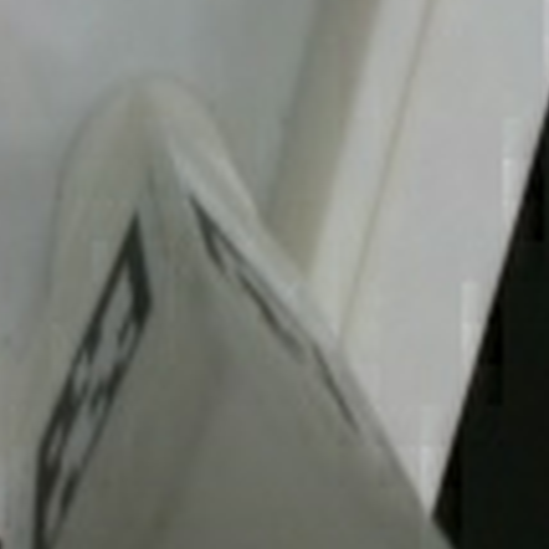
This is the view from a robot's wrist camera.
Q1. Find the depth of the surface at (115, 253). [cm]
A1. I'd say 9.4 cm.

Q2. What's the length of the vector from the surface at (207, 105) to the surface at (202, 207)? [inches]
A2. It comes to 2.2 in.

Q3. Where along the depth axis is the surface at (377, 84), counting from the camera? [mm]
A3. Close to 123 mm.

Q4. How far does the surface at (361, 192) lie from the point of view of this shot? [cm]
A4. The surface at (361, 192) sits about 12.5 cm away.

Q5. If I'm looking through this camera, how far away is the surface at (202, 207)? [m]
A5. It's 0.089 m away.

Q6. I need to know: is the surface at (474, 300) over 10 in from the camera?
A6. No.

